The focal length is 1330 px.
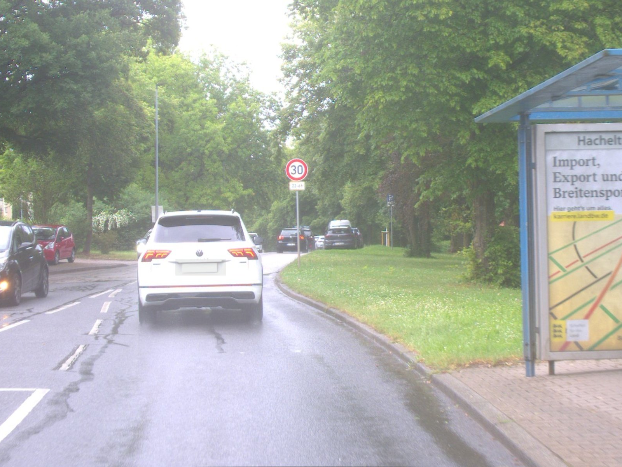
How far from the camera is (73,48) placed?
42211 mm

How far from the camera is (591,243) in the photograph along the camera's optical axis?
37.3 feet

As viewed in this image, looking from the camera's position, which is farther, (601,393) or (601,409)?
(601,393)

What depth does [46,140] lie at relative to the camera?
168ft

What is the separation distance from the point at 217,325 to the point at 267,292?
0.88 m

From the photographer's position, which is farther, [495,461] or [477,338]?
[477,338]

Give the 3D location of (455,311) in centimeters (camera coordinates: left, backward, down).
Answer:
(-193, -1788, 104)

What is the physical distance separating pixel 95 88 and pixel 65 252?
10448 mm

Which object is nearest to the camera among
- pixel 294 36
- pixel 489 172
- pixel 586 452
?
pixel 586 452

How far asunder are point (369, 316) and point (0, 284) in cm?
917

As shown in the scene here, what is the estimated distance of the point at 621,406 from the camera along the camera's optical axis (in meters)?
9.62

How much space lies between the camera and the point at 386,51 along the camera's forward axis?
27644 millimetres

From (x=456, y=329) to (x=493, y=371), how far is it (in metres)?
2.82

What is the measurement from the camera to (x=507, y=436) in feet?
29.2

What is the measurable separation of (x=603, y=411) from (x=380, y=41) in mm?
15765

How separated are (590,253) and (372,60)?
1213 cm

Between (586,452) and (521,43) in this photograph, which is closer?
(586,452)

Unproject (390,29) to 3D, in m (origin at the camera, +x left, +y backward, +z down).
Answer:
(-1.34, -22.55, -3.42)

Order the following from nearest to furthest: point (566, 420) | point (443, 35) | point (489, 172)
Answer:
point (566, 420)
point (443, 35)
point (489, 172)

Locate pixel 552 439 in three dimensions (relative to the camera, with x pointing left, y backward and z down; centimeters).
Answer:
(-151, -830, 128)

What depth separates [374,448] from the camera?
8715mm

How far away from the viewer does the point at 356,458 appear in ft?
27.1

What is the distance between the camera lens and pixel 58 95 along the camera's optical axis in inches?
1667
